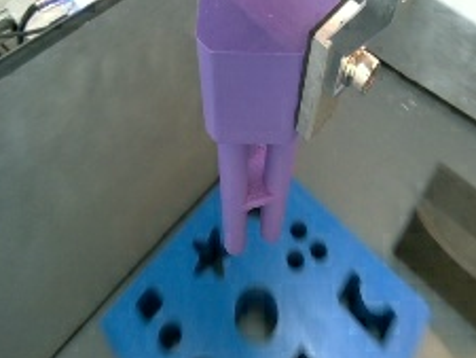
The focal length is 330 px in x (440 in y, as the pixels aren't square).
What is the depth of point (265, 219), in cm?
22.8
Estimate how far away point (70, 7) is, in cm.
58.9
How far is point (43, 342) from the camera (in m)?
0.340
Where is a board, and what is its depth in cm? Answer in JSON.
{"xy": [326, 331], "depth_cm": 30.8}
